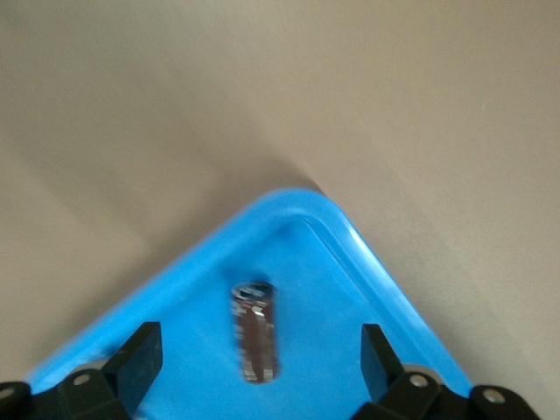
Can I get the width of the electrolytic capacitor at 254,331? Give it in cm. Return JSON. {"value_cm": 2.5}
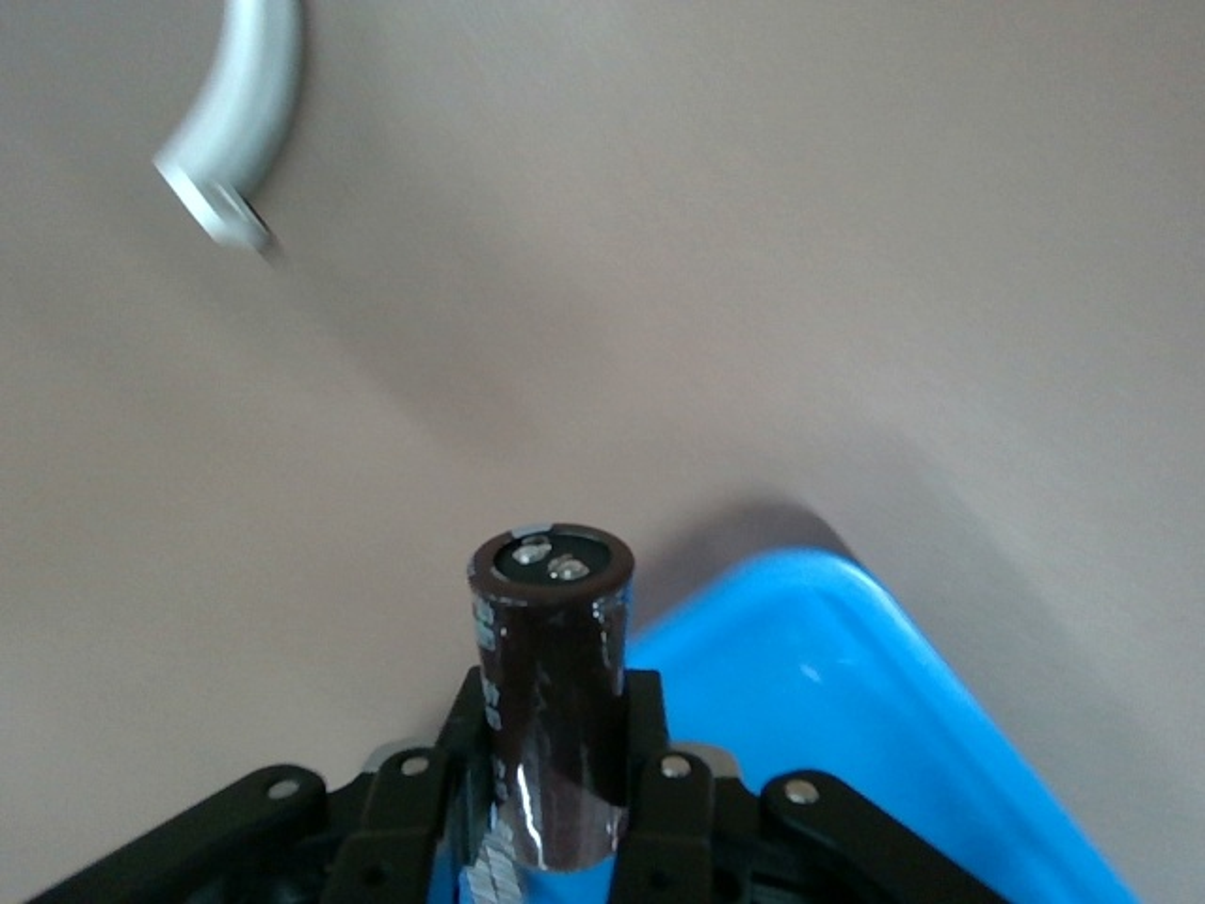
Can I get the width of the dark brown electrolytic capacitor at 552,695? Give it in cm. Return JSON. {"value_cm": 2.6}
